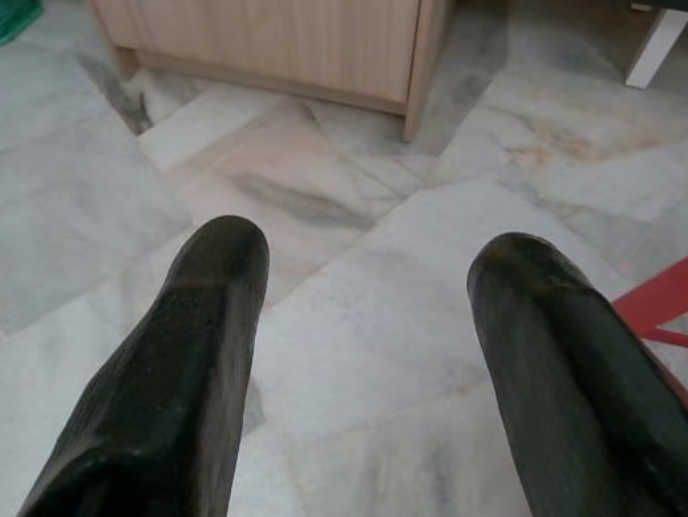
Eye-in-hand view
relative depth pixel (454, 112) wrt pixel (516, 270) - 34.2 inches
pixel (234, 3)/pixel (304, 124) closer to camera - Pixel (234, 3)
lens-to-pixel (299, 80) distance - 34.1 inches
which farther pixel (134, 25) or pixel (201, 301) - Pixel (134, 25)
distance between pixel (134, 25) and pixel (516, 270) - 37.3 inches
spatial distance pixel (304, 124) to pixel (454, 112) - 10.6 inches
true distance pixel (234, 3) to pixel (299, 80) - 6.1 inches
